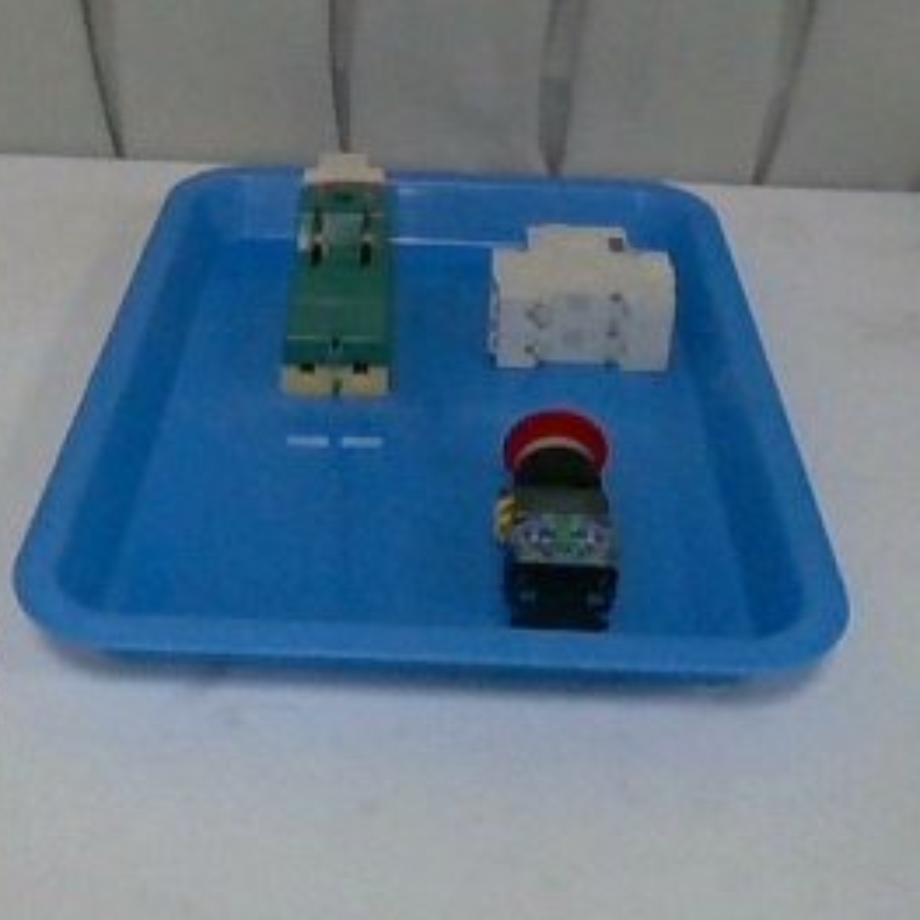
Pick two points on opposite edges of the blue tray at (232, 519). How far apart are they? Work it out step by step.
Physical span ≈ 25.7 cm
Opposite edges: (81, 409), (787, 436)
Apparent span = sqrt((787 - 81)^2 + (436 - 409)^2) = 707 px
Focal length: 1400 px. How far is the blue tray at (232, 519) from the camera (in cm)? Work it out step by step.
Depth = focal length * physical span / apparent span = 1400 * 25.7 / 707 = 50.9 cm
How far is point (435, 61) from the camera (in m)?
0.712
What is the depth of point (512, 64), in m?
0.710
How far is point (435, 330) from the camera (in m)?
0.618
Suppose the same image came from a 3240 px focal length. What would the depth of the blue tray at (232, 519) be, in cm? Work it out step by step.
Depth = focal length * physical span / apparent span = 3240 * 25.7 / 707 = 117.8 cm
